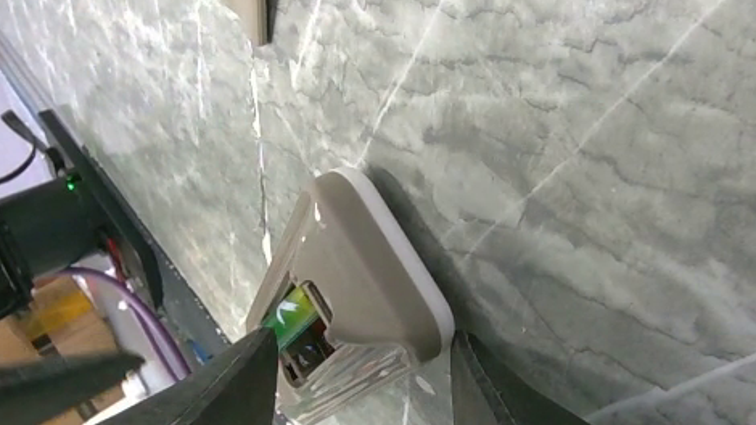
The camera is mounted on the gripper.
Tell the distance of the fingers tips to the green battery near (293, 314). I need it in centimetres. approximately 2.9 cm
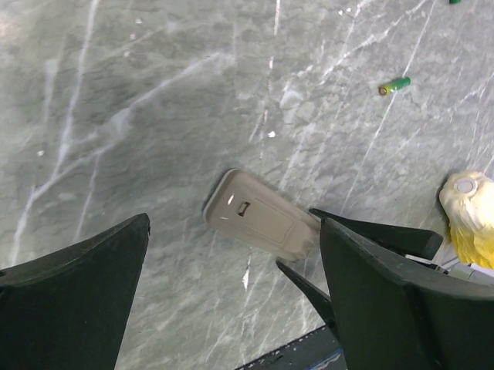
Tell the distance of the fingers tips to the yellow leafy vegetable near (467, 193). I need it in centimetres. approximately 44.1 cm
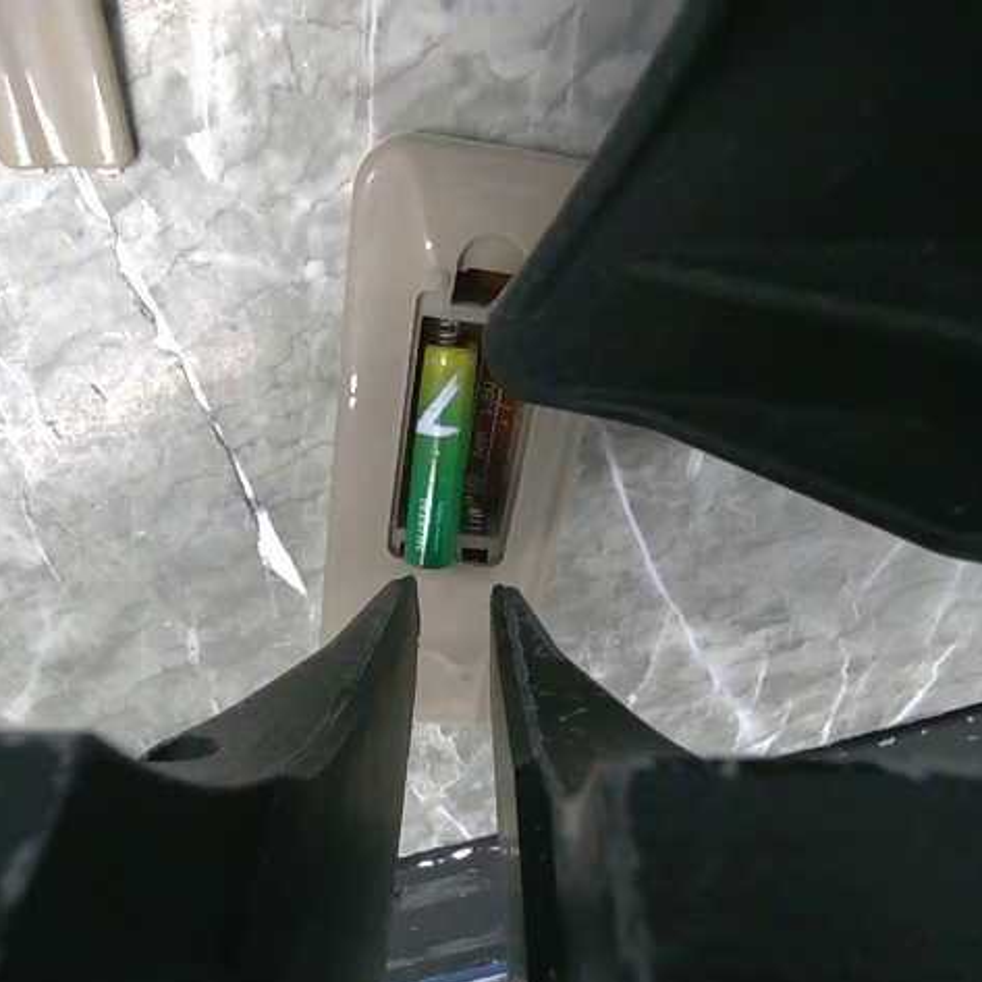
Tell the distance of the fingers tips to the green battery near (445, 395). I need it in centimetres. approximately 3.7 cm
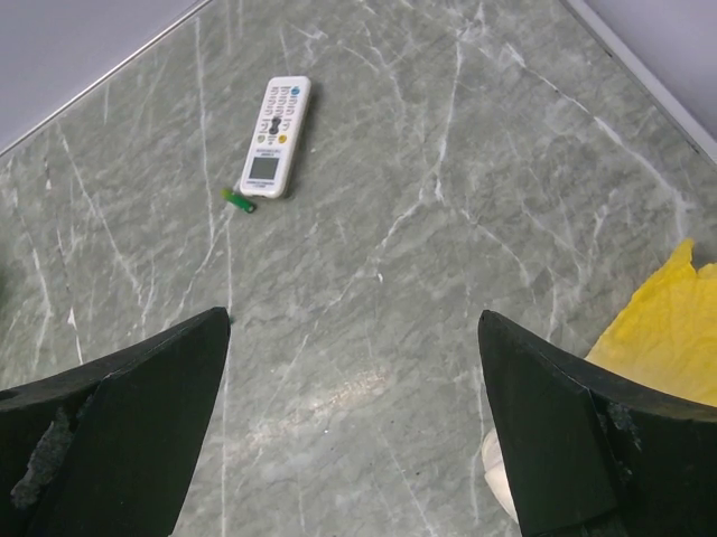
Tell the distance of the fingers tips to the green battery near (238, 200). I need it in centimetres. approximately 33.8 cm
